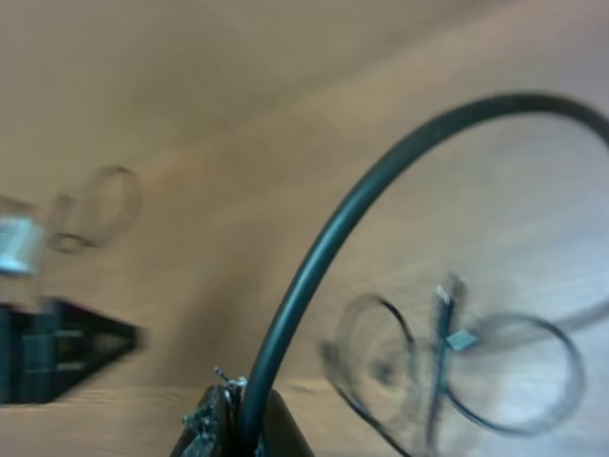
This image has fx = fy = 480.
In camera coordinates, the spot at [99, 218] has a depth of 83.2 centimetres.
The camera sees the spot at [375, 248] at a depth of 53.3 centimetres.
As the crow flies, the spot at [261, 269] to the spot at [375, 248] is 15.4 centimetres.
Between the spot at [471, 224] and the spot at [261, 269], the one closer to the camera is the spot at [471, 224].
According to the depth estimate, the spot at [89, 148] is 76.0 centimetres from the camera.
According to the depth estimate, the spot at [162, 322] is 68.0 centimetres from the camera.
